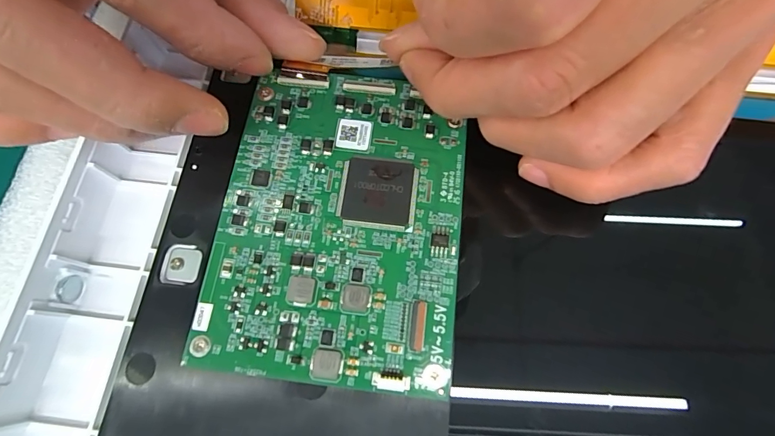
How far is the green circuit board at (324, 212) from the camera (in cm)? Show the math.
Opposite edges: (351, 74), (313, 384)
True span ≈ 9.1 cm
Apparent span = √((351 − 313)² + (384 − 74)²) = 312 px
Focal length ≈ 390 px
Depth = focal length × true span ÷ apparent span = 390 × 9.1 ÷ 312 = 11.4 cm
